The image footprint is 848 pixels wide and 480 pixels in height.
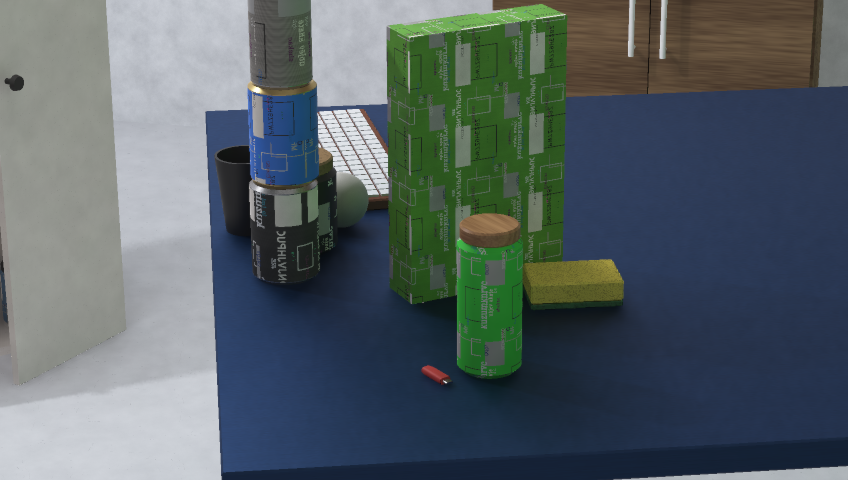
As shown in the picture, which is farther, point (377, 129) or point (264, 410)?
point (377, 129)

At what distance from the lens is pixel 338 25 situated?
4.834 metres

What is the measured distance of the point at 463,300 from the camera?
201.8cm

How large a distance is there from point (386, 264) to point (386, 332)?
0.620 feet

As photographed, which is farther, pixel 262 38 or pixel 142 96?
pixel 142 96

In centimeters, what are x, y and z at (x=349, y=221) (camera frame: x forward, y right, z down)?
(240.9, -8.6, -2.1)

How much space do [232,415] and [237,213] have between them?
473mm

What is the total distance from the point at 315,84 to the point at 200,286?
1897 mm

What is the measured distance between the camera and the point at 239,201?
2.388 metres

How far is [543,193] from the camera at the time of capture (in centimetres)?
224.7

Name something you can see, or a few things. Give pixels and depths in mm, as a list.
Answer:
- can (283, 136): 2206 mm

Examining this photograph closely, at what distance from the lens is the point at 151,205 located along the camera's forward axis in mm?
4505

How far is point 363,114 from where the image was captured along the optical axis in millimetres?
2792

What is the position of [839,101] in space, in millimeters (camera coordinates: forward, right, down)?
(2880, 574, -191)

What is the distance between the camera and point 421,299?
2218mm

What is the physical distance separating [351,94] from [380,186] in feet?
7.847

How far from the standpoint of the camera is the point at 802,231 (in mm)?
2411

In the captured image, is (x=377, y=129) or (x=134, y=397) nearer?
(x=377, y=129)
